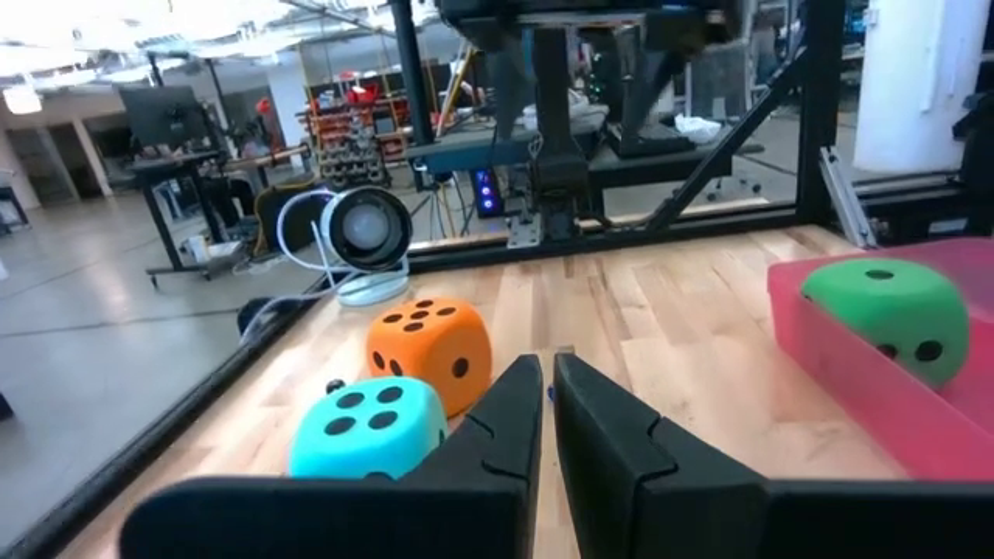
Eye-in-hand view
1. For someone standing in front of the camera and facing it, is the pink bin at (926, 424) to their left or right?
left
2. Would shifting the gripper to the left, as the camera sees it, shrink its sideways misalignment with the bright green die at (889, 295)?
no
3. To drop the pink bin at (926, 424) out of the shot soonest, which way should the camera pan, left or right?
left
